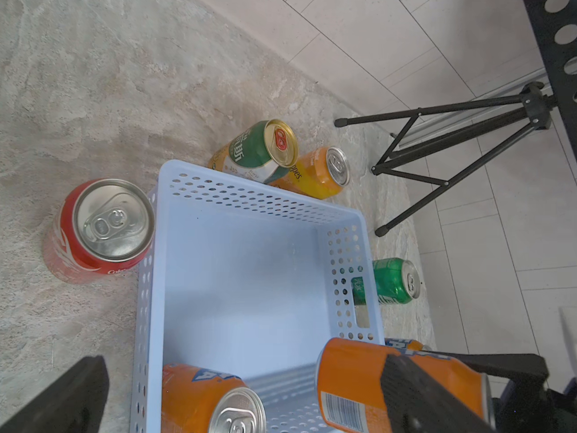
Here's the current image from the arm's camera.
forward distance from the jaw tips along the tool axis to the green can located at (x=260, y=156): 24 cm
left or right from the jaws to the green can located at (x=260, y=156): Right
